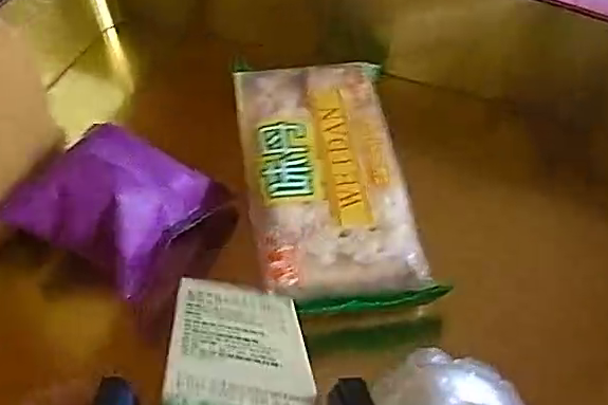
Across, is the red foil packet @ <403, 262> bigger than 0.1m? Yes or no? I'd need a view that shows the red foil packet, and this one doesn't.
how long is the purple packet @ <120, 214>
Report lengths in m. Answer in a sentence. I make the purple packet @ <120, 214> about 0.062m.
Where in the image can you see the small white-and-green box? <241, 393>
